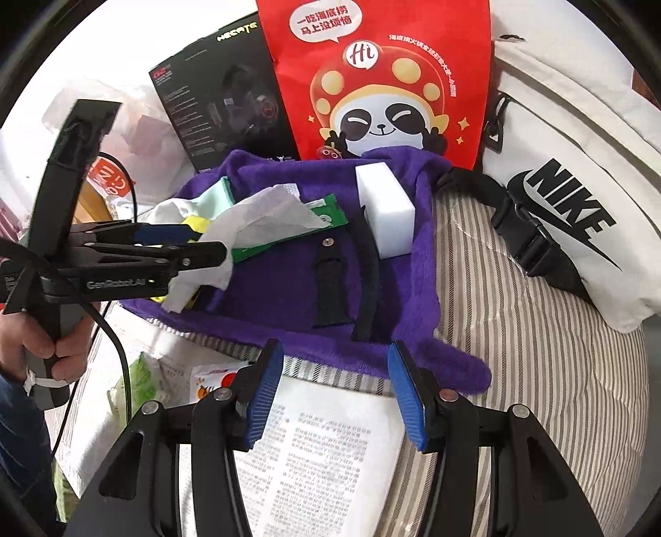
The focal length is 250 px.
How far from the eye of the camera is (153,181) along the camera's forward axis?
1.096 feet

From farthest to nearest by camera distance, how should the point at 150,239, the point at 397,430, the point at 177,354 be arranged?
the point at 177,354
the point at 150,239
the point at 397,430

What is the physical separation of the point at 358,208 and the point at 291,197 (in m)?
0.071

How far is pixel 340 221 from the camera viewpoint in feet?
0.806

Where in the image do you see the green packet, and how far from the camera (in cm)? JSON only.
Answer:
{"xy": [326, 215], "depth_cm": 25.5}

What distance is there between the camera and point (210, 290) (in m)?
0.234

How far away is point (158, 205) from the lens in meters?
0.252

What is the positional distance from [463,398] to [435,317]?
0.082 metres

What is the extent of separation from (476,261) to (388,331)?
113 millimetres

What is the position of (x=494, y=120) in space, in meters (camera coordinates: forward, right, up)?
(0.186, 0.164, 0.166)

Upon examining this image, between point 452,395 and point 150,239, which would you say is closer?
point 452,395

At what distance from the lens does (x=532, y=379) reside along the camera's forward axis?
0.470 feet

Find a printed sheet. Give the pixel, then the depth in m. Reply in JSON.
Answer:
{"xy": [326, 446], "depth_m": 0.146}

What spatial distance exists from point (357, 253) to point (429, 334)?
0.108 metres

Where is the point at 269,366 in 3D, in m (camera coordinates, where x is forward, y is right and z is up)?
(0.095, -0.027, -0.034)

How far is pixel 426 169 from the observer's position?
227mm

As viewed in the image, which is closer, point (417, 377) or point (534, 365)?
point (417, 377)

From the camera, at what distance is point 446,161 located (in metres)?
0.232

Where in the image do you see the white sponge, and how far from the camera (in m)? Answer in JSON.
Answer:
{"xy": [384, 207], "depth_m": 0.182}

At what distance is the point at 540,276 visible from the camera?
0.624 feet
